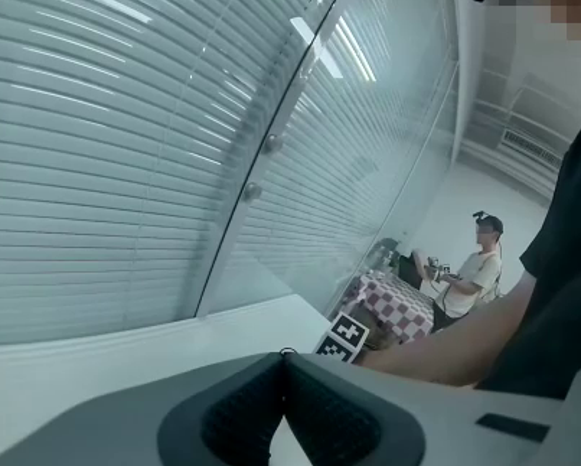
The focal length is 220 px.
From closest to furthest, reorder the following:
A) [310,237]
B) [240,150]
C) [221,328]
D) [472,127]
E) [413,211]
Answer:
[240,150], [221,328], [310,237], [413,211], [472,127]

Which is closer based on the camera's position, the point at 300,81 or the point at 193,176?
the point at 193,176

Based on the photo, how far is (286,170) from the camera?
555 mm

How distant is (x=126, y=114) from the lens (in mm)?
252

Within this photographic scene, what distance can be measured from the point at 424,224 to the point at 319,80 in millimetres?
3741

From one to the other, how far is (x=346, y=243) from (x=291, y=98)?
2.818 ft

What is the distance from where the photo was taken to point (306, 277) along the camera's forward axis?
100.1cm

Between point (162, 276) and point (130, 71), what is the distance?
1.269 ft

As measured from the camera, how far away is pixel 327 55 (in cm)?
45.2

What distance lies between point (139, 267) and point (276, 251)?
1.359 ft

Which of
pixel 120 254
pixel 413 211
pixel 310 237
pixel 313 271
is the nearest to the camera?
pixel 120 254

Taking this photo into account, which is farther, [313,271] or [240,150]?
[313,271]

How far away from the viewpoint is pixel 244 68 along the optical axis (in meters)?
0.344

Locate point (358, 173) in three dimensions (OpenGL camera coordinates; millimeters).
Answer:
(276, 244, -862)

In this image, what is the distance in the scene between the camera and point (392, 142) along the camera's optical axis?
38.38 inches

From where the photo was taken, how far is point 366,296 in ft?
5.832

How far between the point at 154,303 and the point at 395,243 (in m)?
2.483

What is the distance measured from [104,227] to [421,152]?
5.938 ft

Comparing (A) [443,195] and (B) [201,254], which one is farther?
(A) [443,195]

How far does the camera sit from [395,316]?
63.70 inches

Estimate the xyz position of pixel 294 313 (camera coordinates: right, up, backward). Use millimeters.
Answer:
(19, -336, -865)

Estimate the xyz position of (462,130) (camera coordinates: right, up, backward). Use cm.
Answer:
(241.2, 148.6, -251.1)

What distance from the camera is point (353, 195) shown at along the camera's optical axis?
3.060ft
